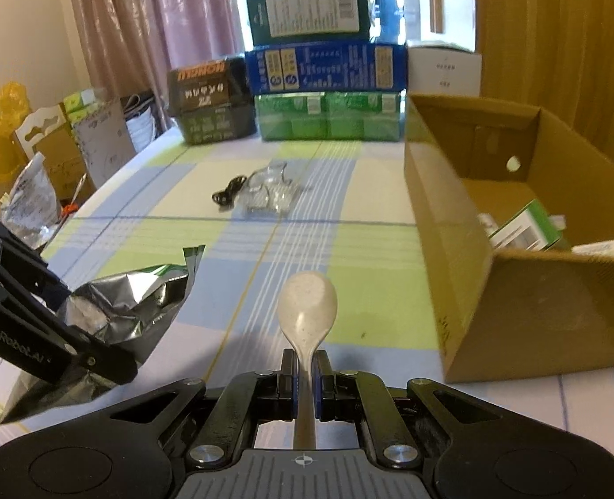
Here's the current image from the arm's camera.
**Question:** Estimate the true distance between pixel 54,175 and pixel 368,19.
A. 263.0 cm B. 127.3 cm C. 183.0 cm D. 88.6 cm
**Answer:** B

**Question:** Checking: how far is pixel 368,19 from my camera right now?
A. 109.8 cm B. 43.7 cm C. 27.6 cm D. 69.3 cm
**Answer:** B

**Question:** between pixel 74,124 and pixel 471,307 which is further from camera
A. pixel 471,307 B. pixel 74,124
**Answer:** B

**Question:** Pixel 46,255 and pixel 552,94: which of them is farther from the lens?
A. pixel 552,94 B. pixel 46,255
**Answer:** A

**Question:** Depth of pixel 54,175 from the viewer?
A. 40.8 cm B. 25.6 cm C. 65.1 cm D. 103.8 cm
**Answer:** D

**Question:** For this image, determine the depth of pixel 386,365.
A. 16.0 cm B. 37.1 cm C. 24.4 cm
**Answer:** C

